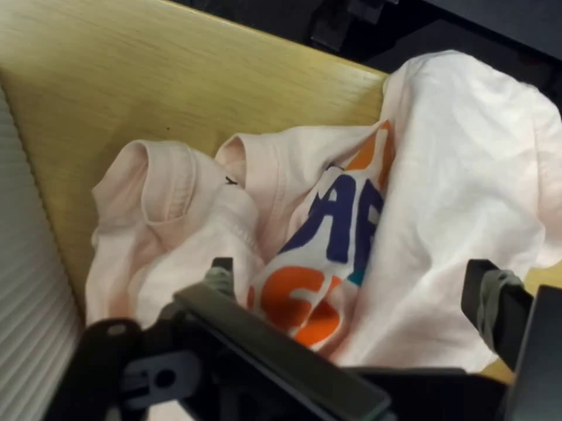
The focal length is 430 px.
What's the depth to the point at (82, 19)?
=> 21.7 cm.
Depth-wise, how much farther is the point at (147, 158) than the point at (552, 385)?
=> 13.9 cm.
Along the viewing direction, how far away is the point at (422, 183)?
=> 20.3 cm.
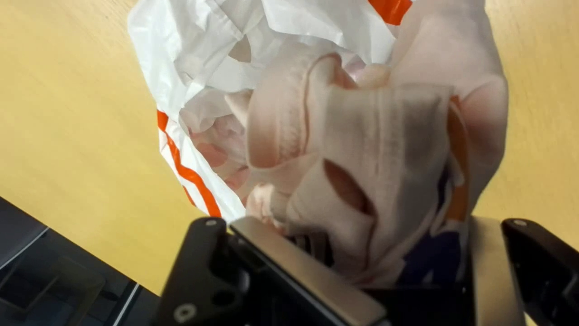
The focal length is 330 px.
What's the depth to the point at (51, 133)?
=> 51.7 cm.
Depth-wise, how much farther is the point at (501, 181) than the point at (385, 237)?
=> 32.0 cm.
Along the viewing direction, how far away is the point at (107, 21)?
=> 37.6 cm.
